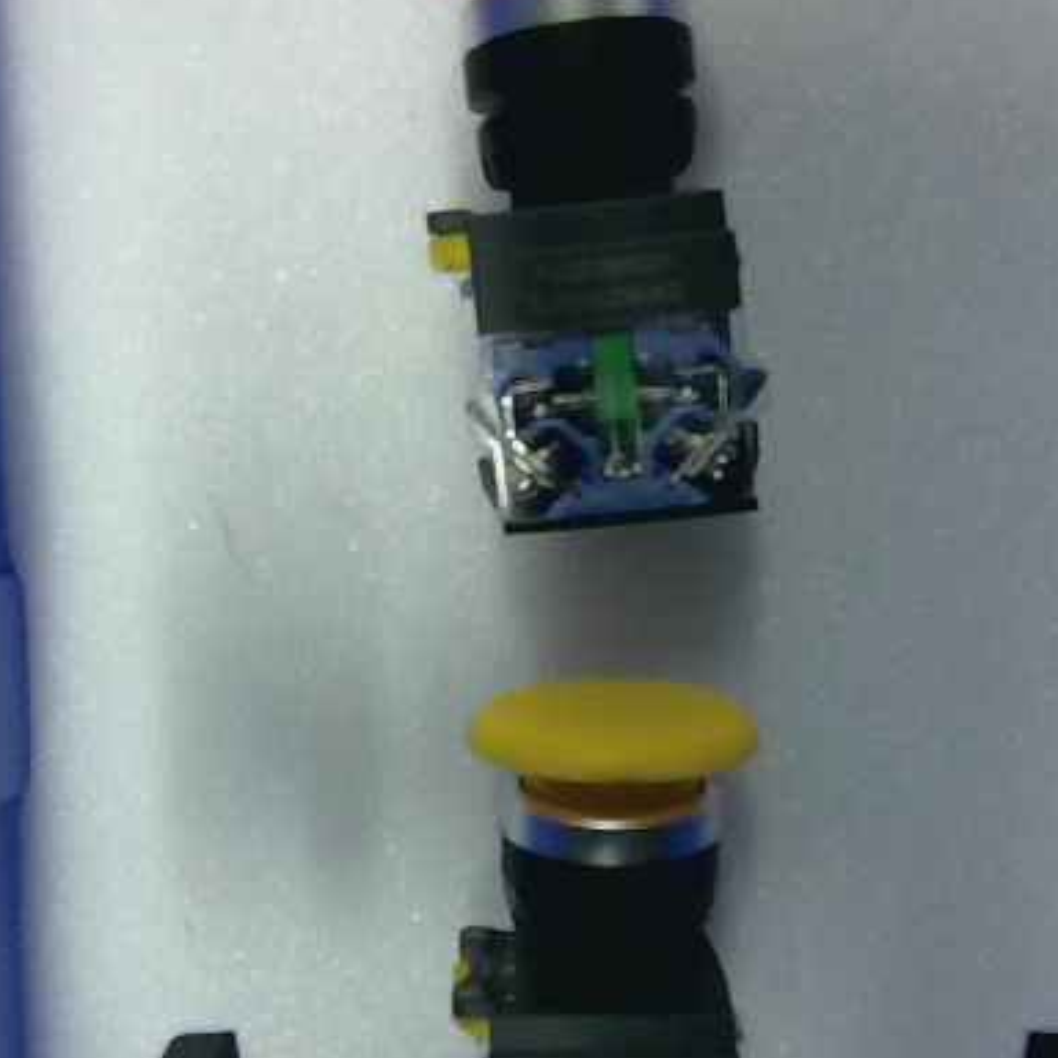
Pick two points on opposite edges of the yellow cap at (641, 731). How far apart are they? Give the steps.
Physical size ≈ 4.1 cm
Opposite edges: (469, 731), (756, 731)
Size in pixels = 756 - 469 = 287 px
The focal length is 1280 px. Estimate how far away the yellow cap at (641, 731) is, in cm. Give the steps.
Depth = focal length × physical size / size in pixels = 1280 × 4.1 / 287 = 18.3 cm
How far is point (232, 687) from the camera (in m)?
0.19
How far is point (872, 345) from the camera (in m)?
0.18
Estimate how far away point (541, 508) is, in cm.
15.9
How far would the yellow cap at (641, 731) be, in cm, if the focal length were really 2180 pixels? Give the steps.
Depth = focal length × physical size / size in pixels = 2180 × 4.1 / 287 = 31.1 cm
